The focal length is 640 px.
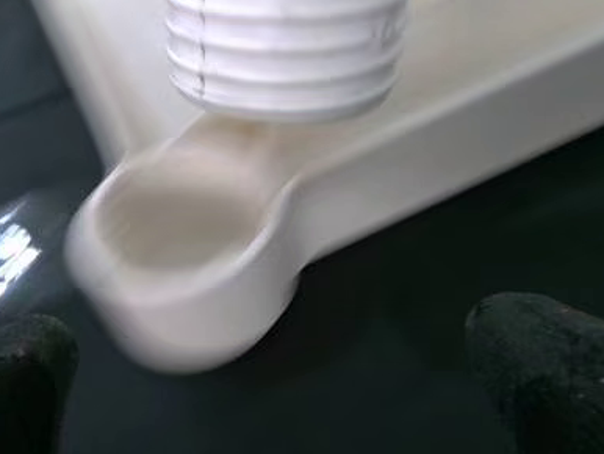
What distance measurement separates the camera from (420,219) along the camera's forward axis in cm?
20.3

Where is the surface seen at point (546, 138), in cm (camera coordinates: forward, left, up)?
(20.3, -7.4, 2.7)

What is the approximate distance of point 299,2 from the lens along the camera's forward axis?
13.2cm

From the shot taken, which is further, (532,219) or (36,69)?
(36,69)

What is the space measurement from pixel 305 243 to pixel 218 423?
0.056m

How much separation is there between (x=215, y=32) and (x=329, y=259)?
0.274 feet

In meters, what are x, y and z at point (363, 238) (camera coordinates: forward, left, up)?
(0.201, -0.019, -0.004)

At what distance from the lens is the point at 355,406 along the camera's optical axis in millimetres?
165

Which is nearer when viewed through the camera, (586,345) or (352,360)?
(586,345)

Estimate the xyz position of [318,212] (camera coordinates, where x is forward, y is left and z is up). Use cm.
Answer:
(17.8, -0.4, 0.4)

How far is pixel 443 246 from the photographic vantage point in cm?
19.5

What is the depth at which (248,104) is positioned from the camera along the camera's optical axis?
144mm

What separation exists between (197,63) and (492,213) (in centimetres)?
10.5

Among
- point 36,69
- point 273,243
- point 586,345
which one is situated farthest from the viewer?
point 36,69

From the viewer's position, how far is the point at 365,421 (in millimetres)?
161

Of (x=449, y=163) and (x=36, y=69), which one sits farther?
(x=36, y=69)

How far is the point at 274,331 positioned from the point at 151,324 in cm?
4.0

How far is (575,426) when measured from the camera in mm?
74

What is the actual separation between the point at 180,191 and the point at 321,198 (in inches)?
1.51

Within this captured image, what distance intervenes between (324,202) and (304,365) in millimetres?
45

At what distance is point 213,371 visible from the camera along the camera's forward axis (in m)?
0.174

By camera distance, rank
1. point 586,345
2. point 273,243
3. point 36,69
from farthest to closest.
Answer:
point 36,69, point 273,243, point 586,345

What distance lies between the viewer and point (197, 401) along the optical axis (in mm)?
168
